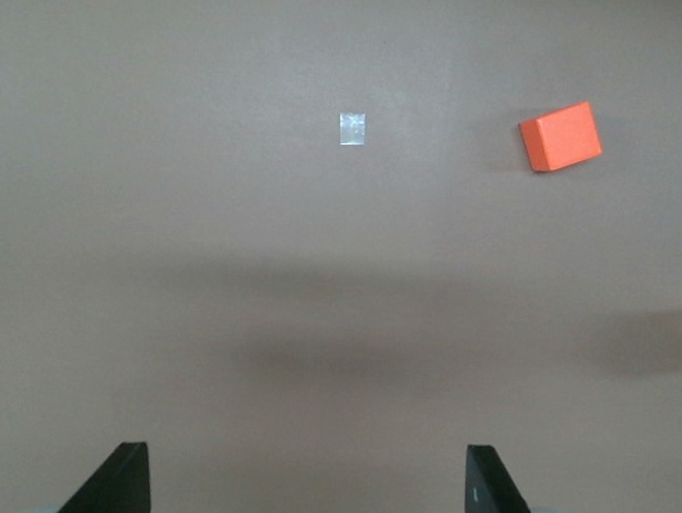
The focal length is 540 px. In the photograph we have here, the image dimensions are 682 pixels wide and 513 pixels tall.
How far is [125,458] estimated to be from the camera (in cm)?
13.8

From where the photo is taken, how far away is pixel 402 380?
560 millimetres

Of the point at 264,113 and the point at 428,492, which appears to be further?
the point at 428,492

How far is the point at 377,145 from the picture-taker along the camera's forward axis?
520 mm

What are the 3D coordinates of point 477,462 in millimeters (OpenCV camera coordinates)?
(35, 53, 138)

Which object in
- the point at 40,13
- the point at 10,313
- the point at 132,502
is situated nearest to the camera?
the point at 132,502

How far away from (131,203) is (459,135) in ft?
1.07

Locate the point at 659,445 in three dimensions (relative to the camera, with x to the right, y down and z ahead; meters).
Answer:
(0.343, 0.203, 0.575)

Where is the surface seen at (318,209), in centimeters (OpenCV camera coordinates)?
(-2.2, -4.7, 53.1)

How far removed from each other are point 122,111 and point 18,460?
387mm

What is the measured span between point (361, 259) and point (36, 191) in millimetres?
327

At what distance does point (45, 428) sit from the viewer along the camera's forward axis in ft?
1.86

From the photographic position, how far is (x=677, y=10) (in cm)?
49.9

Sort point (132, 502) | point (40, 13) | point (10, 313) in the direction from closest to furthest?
point (132, 502), point (40, 13), point (10, 313)

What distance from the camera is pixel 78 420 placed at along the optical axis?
1.859ft

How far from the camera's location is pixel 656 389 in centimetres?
56.4

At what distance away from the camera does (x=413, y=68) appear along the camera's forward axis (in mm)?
508

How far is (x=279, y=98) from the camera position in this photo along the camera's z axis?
512mm

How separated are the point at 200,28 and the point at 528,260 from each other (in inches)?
15.32

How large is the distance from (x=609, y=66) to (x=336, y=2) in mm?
266

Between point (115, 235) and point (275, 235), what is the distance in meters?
0.16

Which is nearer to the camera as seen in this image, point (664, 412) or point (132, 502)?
point (132, 502)

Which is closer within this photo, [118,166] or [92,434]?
[118,166]
